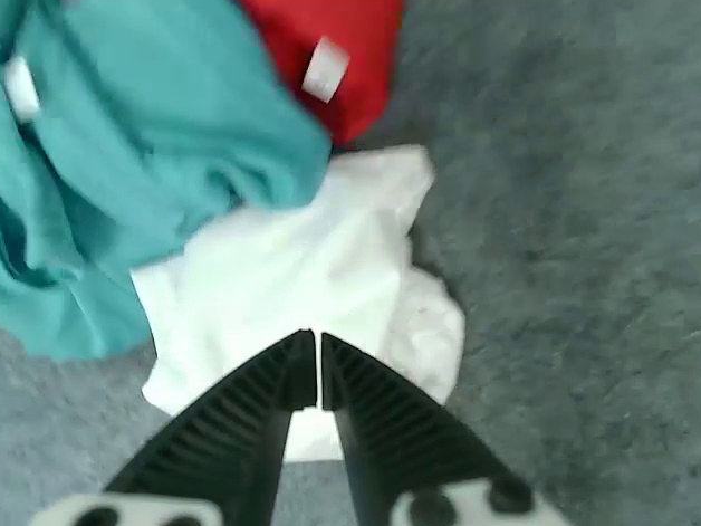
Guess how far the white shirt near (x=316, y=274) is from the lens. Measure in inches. Around 9 inches
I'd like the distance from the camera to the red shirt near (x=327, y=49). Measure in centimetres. Around 20 centimetres
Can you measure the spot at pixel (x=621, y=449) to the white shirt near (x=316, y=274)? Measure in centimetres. Around 18 centimetres
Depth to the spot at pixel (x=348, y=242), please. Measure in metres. Around 0.21 metres
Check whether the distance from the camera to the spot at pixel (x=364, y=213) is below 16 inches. Yes
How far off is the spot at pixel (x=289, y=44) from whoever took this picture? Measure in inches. Around 8 inches
